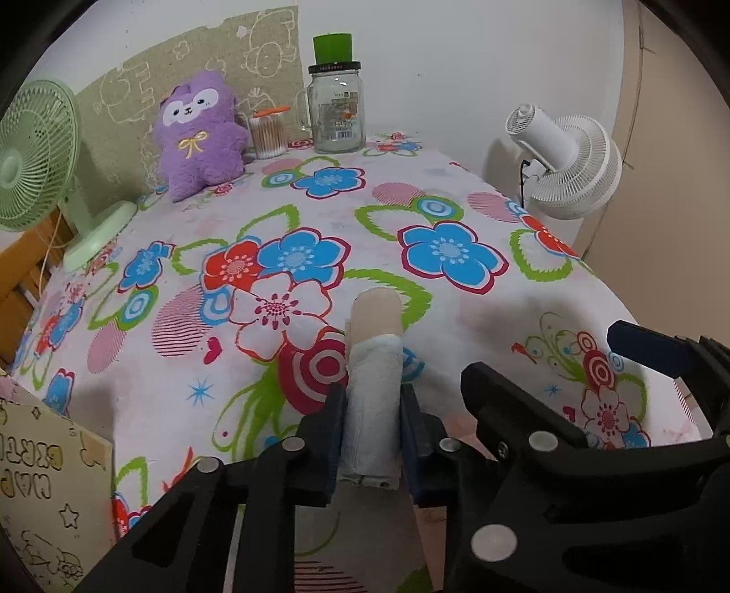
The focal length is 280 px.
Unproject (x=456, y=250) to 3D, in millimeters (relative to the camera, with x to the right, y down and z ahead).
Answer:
(67, -51, 198)

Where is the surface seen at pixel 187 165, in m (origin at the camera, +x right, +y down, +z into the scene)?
(-0.240, -0.204, 0.276)

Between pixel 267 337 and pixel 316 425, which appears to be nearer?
pixel 316 425

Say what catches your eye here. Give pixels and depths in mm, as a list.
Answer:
- floral-covered bench (456, 191): 263 mm

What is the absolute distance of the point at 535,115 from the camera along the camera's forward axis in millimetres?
361

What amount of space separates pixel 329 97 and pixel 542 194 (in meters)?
0.491

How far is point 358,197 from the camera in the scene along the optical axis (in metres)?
0.254

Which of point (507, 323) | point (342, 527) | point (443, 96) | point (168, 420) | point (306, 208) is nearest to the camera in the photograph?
point (342, 527)

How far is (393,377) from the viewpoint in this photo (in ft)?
0.357

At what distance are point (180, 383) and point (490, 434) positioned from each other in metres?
0.158

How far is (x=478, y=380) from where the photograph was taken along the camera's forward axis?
8.6 centimetres

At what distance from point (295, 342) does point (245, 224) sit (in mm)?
153

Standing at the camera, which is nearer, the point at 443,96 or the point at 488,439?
the point at 488,439

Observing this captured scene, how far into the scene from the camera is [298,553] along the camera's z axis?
3.29 inches

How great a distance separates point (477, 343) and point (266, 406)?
4.54 inches

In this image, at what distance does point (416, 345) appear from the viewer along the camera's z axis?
147 millimetres

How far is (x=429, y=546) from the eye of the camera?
0.081 metres

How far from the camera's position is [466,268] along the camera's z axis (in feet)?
0.606
